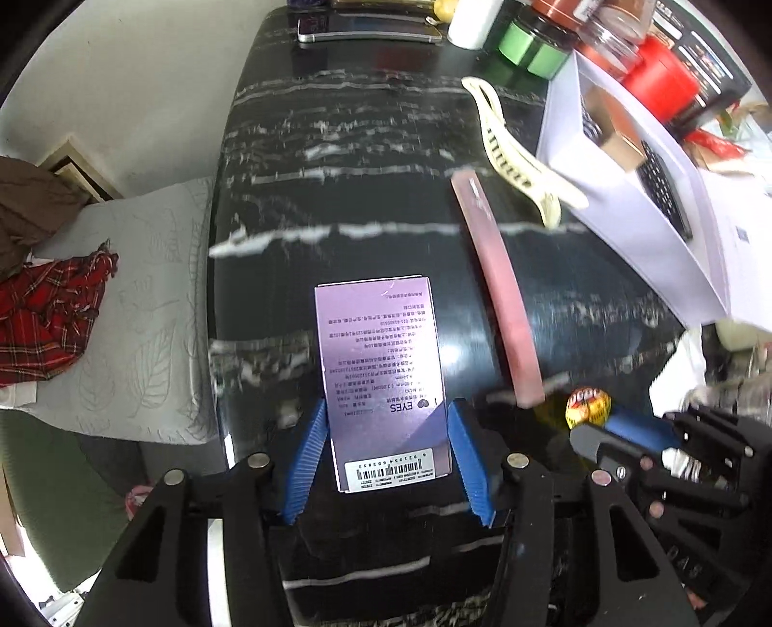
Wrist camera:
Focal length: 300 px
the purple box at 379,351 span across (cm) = 4.7
